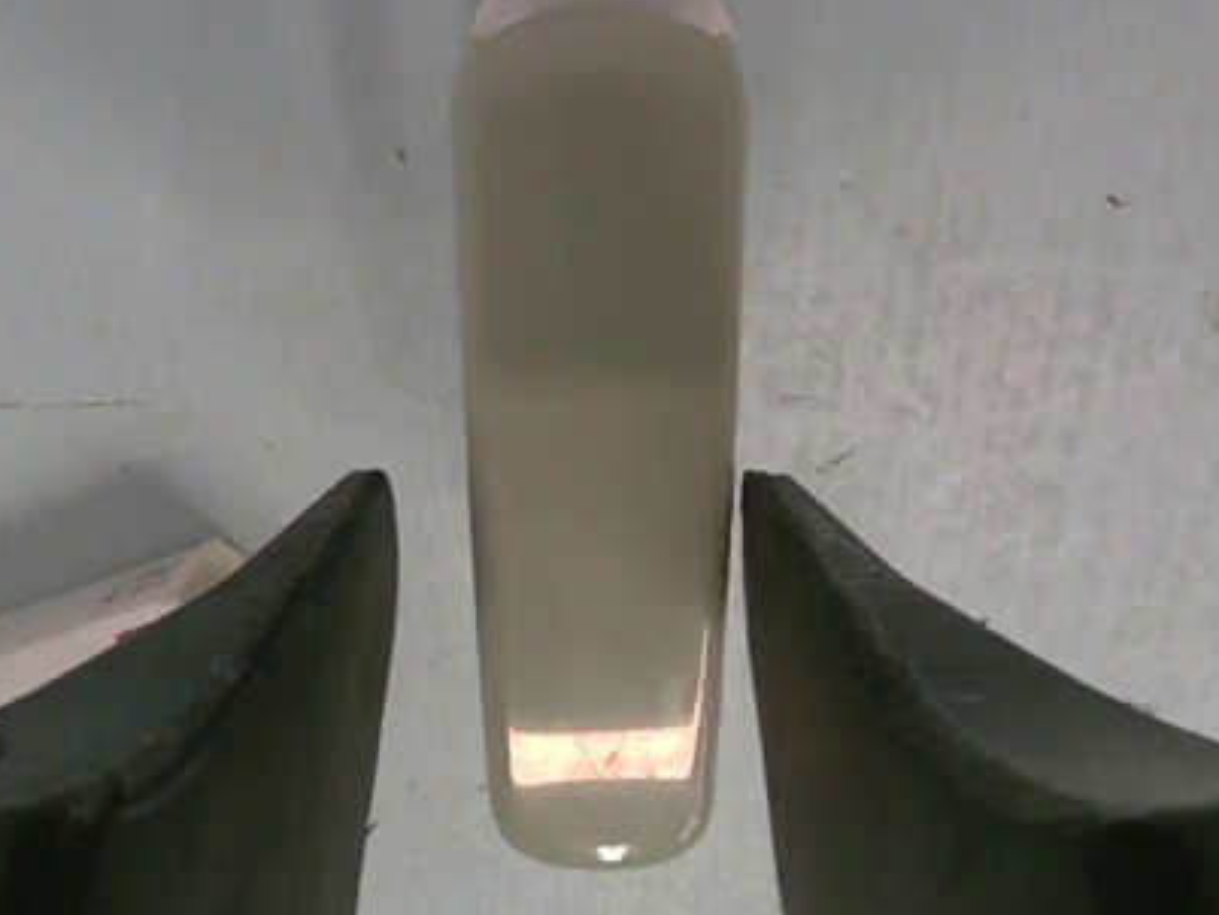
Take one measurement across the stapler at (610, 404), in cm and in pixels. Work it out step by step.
Physical span: about 2.7 cm
Endpoints: (465, 404), (735, 404)
Apparent span = 735 - 465 = 270 px
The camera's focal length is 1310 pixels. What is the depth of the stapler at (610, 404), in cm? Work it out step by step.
Distance = focal length * physical span / apparent span = 1310 * 2.7 / 270 = 13.1 cm
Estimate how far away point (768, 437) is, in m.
0.185
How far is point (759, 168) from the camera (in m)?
0.161
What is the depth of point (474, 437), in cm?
13.3
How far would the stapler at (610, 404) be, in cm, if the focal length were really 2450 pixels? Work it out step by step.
Distance = focal length * physical span / apparent span = 2450 * 2.7 / 270 = 24.5 cm
